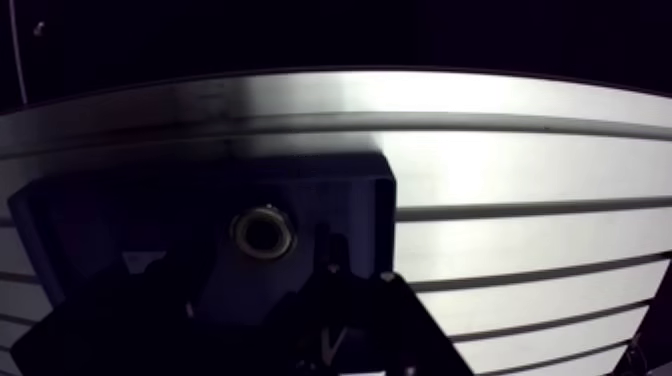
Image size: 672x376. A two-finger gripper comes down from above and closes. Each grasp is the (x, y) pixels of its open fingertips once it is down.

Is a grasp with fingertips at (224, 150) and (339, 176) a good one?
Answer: No

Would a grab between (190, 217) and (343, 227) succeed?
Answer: Yes

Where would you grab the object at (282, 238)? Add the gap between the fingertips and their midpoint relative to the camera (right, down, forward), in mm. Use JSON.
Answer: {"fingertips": [[213, 216], [317, 241]], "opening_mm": 55, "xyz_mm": [-34, 16, 193]}

